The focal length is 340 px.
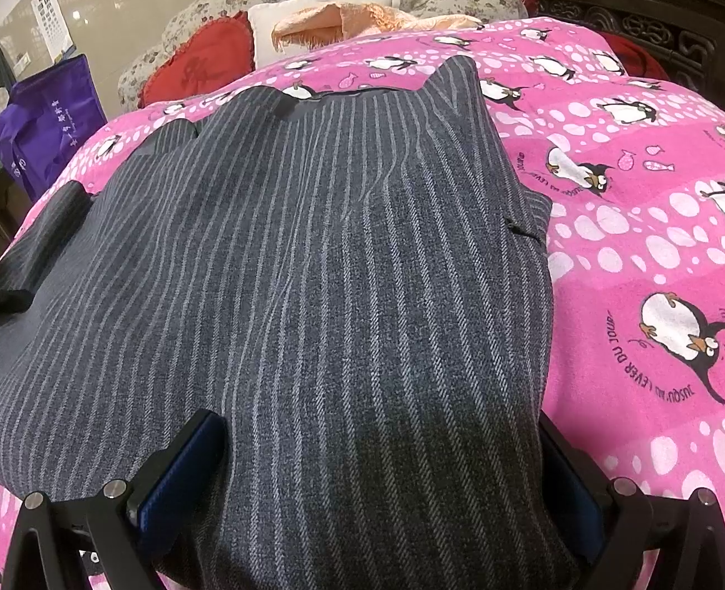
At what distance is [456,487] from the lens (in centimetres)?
6.8

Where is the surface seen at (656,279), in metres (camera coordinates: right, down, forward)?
(0.140, -0.010, 0.119)

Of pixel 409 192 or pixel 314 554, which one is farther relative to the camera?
pixel 409 192

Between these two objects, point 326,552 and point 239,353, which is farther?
point 239,353

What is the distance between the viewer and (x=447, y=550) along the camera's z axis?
2.33 inches

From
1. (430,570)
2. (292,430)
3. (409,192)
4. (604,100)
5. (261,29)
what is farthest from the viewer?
(261,29)

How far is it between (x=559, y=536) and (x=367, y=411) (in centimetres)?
6.2

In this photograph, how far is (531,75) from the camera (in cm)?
26.5

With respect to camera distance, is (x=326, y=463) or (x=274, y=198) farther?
(x=274, y=198)

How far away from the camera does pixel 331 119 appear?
0.695ft

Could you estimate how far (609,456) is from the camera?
0.082m

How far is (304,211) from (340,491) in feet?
0.412

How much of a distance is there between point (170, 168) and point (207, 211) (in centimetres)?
8.0

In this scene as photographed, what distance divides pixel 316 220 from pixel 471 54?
309mm

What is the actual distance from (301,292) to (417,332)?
0.040 meters

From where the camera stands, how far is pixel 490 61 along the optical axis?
28.1cm

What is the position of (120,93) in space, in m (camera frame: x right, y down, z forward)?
(-0.844, -0.725, 0.827)

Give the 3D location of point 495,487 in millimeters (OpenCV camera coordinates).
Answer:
(32, 45, 67)

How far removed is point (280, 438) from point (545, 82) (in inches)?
14.55

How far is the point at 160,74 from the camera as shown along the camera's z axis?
2.336 feet

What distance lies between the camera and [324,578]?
0.058m

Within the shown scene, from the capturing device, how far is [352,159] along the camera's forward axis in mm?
173

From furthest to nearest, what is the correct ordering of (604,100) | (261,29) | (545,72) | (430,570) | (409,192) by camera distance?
(261,29) → (545,72) → (604,100) → (409,192) → (430,570)
